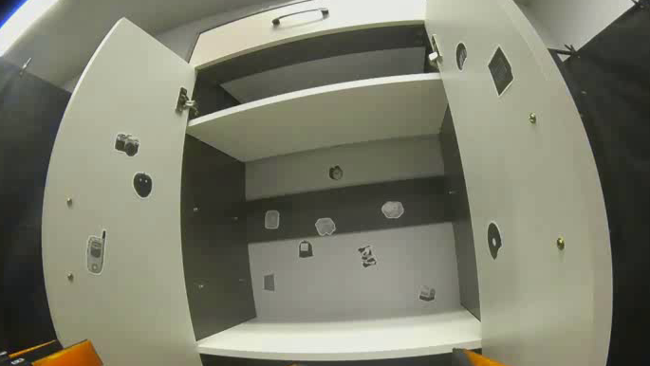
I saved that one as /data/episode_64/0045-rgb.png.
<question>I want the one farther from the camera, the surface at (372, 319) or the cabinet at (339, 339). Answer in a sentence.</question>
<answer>The surface at (372, 319) lies farther out.</answer>
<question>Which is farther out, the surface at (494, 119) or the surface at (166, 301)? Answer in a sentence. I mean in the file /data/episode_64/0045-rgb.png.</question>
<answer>The surface at (166, 301) is the more distant one.</answer>
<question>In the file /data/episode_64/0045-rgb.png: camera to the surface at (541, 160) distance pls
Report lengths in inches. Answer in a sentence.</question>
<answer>The camera is 7.4 inches from the surface at (541, 160).</answer>
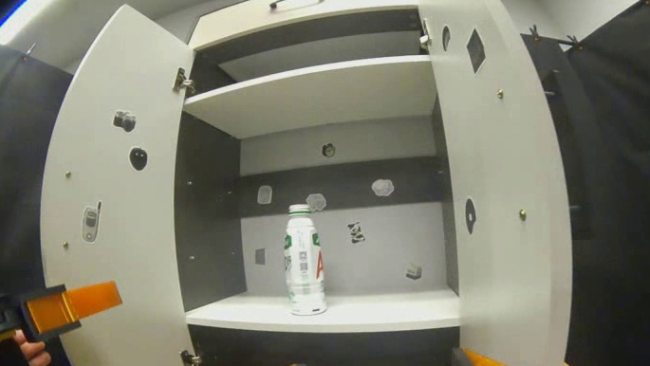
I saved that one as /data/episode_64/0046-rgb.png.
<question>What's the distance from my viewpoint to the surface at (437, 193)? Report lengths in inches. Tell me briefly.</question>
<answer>Looks like 30.3 inches.</answer>
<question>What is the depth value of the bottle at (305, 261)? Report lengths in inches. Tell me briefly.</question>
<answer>About 21.4 inches from the camera.</answer>
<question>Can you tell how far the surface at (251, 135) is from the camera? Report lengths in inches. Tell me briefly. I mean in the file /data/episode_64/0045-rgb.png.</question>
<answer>Roughly 25.0 inches.</answer>
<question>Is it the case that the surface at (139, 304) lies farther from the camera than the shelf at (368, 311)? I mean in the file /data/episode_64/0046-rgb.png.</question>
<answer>No</answer>
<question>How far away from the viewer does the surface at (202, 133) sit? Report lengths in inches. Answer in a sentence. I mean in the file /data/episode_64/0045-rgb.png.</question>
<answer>The surface at (202, 133) sits about 22.9 inches away.</answer>
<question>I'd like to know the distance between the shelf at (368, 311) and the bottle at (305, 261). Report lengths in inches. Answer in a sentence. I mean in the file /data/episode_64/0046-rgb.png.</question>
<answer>I get 6.4 inches.</answer>
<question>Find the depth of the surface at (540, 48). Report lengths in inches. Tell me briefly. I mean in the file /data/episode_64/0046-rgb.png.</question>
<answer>Roughly 35.7 inches from the viewpoint.</answer>
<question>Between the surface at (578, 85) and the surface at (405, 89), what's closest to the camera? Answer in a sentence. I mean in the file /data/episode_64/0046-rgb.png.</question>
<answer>The surface at (405, 89) is in front.</answer>
